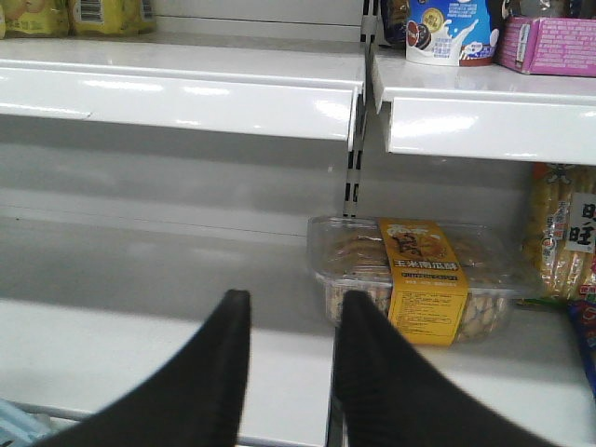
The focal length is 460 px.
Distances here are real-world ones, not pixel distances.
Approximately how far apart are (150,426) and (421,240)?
0.492 m

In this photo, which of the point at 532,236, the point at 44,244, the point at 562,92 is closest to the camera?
the point at 562,92

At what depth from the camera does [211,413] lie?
0.067 meters

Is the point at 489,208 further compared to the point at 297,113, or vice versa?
the point at 489,208

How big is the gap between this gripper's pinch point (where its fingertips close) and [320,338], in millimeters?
409

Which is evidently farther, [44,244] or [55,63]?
[44,244]

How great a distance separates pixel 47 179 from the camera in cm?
72.5

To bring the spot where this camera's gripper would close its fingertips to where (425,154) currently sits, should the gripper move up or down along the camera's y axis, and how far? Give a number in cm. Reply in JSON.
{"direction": "up", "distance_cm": 5.9}

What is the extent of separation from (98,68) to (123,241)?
1.521ft

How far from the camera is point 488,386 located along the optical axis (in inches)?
17.76

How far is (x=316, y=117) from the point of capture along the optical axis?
10.41 inches

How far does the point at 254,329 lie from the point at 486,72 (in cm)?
35.7

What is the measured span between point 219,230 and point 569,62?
522 mm

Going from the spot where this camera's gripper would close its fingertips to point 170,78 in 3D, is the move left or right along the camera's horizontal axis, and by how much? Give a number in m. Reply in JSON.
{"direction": "left", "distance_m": 0.076}

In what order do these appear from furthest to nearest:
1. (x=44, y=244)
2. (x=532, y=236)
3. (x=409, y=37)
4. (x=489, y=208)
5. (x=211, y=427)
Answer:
(x=44, y=244) → (x=489, y=208) → (x=532, y=236) → (x=409, y=37) → (x=211, y=427)

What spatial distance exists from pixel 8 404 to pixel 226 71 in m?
0.330

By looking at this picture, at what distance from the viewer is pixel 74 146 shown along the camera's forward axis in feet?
2.278

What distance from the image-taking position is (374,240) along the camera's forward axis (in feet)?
1.754

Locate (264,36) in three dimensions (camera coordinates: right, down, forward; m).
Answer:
(-0.045, -0.223, 0.588)

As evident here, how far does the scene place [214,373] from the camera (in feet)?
0.255

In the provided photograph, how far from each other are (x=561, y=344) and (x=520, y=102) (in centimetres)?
39.4

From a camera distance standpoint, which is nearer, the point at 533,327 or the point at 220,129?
the point at 220,129

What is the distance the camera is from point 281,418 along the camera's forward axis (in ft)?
1.355

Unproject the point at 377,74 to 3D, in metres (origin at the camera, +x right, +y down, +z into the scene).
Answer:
(0.051, -0.089, 0.302)

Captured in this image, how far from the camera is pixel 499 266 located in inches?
19.41

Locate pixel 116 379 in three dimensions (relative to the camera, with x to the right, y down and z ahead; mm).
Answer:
(-176, 163, 448)

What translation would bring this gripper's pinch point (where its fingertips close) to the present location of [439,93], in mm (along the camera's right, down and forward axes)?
(72, -91, 117)
